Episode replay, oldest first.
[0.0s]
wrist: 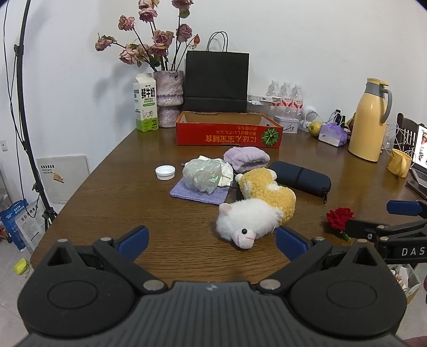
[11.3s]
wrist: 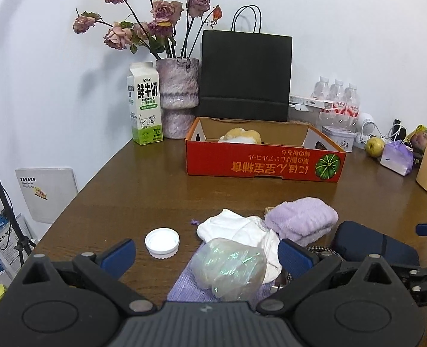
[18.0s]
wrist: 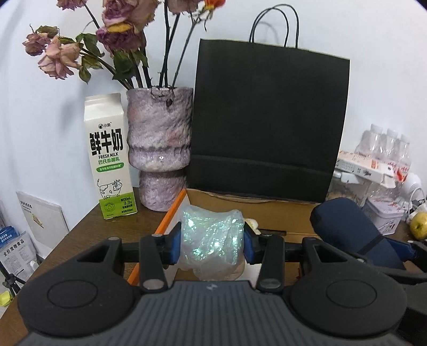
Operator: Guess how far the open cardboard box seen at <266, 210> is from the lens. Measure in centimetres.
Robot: roughly 32.9 cm
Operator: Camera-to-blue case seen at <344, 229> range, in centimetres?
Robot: roughly 14.3 cm
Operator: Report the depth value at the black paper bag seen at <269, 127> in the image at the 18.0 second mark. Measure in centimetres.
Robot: roughly 30.1 cm
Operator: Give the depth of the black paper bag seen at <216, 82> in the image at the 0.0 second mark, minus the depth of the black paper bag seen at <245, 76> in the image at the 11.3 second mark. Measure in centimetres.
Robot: 15.6 cm
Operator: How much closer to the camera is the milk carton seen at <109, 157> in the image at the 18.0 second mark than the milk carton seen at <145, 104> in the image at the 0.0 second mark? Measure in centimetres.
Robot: 39.2 cm
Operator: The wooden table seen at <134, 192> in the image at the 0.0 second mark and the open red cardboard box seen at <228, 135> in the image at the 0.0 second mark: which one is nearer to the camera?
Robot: the wooden table
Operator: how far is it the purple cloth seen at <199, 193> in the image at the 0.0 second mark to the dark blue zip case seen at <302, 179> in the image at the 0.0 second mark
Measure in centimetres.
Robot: roughly 20.6 cm
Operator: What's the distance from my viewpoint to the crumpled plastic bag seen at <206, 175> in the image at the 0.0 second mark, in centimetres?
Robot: roughly 32.8 cm
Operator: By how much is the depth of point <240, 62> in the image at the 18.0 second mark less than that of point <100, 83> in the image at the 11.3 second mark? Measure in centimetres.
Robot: 41.5 cm
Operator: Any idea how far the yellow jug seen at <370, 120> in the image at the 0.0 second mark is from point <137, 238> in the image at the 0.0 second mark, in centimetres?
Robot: roughly 78.1 cm
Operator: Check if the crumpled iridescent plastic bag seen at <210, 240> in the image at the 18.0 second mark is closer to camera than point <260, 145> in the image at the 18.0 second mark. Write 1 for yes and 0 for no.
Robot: 1
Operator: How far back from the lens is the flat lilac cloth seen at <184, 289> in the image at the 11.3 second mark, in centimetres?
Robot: roughly 20.1 cm
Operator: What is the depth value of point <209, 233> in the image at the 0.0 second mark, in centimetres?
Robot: roughly 27.1 cm
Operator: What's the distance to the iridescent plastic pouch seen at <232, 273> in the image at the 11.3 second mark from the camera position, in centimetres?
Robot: roughly 16.8 cm
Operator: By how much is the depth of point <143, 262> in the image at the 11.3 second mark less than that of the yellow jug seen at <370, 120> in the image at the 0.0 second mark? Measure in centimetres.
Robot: 29.3 cm
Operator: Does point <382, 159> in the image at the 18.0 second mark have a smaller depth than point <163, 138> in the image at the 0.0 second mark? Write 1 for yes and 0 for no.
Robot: 1
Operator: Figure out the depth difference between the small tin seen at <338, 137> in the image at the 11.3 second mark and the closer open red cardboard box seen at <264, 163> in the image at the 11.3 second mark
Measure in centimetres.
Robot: roughly 19.1 cm
